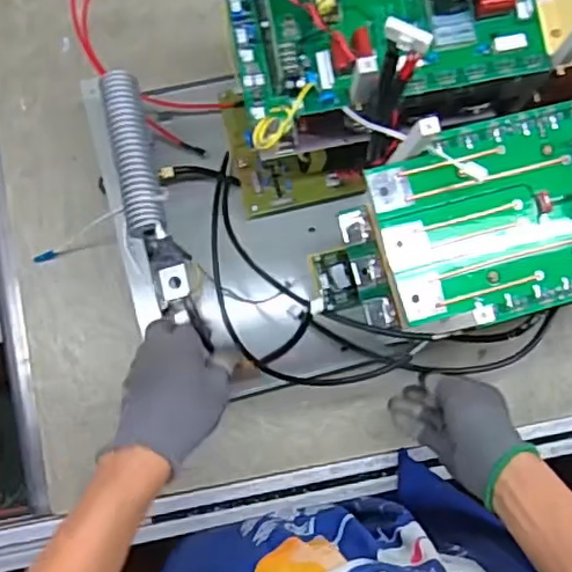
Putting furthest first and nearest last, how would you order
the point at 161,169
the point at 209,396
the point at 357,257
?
1. the point at 161,169
2. the point at 357,257
3. the point at 209,396

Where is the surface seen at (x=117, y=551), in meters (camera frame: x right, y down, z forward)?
(-0.110, 0.175, 0.456)

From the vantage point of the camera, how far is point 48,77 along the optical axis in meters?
0.736

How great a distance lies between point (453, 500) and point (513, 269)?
0.289 meters

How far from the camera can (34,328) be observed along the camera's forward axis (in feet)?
2.333

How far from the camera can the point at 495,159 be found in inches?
19.60

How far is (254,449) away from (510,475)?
288mm

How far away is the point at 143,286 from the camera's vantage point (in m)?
0.640

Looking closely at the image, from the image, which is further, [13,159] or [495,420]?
[13,159]

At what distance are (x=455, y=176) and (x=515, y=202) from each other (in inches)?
1.98

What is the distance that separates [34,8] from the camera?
743 millimetres

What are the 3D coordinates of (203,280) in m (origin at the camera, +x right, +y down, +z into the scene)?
(-0.079, -0.004, 0.673)

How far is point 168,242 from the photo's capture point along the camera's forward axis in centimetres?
54.5

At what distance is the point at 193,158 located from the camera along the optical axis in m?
0.707

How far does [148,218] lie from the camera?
0.555 metres

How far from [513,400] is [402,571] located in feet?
1.337

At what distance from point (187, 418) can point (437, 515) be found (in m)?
0.294

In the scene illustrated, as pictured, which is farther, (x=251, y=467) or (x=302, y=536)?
(x=251, y=467)

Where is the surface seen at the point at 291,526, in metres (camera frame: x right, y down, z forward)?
(0.005, 0.197, 0.557)

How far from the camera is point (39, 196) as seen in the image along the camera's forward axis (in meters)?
0.722

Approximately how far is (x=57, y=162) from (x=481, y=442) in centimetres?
50.0

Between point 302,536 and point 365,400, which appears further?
point 365,400

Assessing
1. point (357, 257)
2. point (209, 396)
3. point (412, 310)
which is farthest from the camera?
point (357, 257)
